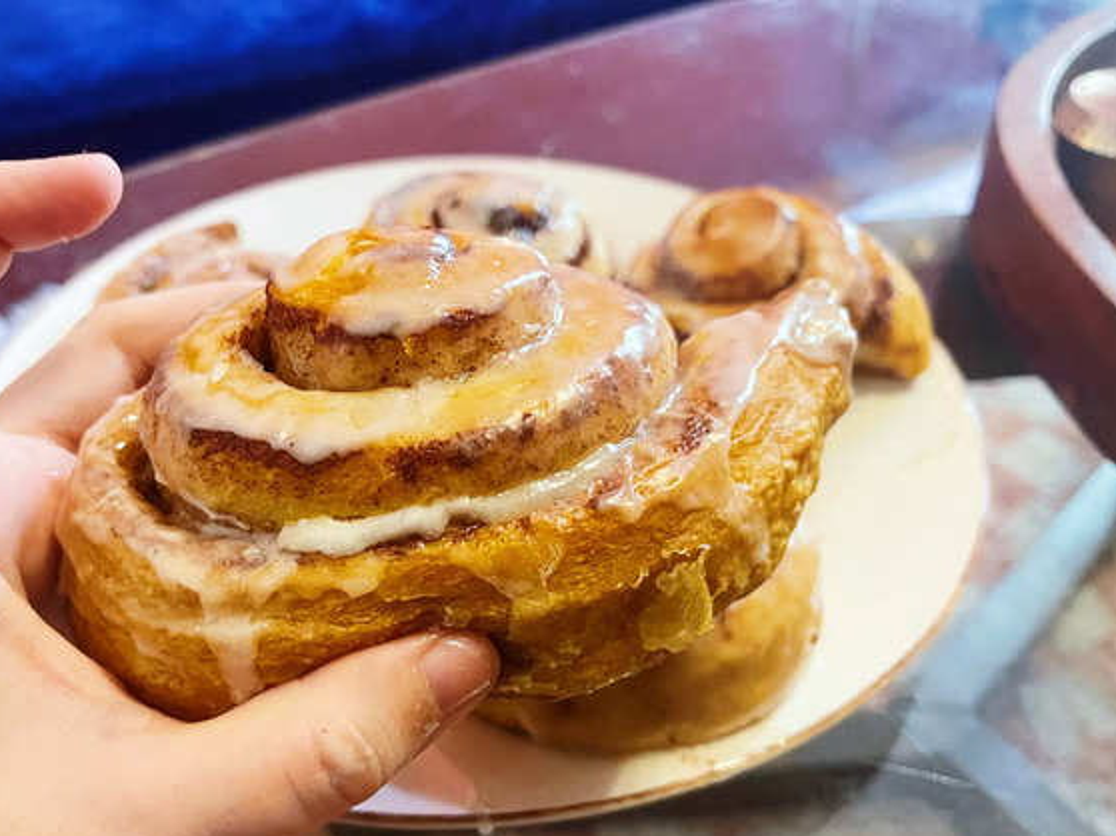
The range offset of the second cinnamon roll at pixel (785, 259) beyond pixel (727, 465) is 16.6 centimeters.
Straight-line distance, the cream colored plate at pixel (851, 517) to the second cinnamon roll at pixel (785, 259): 8.2 centimeters.
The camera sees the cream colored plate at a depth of 47.7 centimeters.
